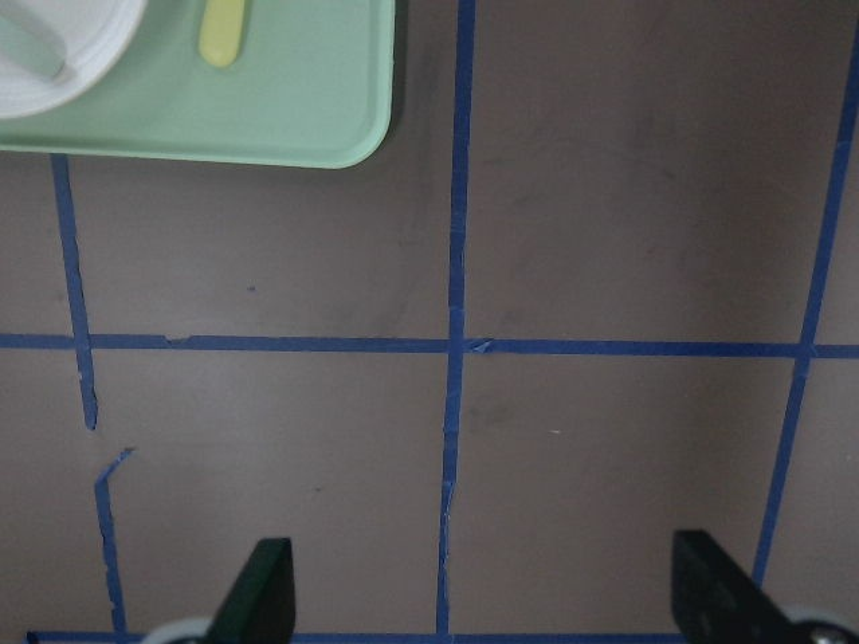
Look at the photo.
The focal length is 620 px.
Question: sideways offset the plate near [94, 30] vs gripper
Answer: 203 millimeters left

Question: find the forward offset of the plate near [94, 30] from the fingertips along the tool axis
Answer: 206 millimeters

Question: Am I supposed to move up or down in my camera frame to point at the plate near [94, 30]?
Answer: Up

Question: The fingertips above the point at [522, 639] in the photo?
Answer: Yes

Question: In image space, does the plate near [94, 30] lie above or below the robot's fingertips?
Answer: Above

